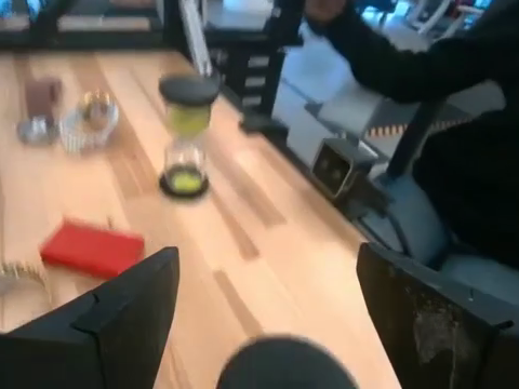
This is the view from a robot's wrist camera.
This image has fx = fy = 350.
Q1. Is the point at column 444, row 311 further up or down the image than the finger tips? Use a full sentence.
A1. The point at column 444, row 311 is further down in the image.

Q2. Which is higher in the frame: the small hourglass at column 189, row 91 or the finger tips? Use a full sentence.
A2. In the frame, the small hourglass at column 189, row 91 appears higher than the finger tips.

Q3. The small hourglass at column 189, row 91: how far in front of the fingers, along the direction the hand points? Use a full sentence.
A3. Looking down the gripper's axis, the fingertips are behind the small hourglass at column 189, row 91 by 0.179 meters.

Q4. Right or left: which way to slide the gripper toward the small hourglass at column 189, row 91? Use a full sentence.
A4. Relative to the end effector, the small hourglass at column 189, row 91 falls on the left.

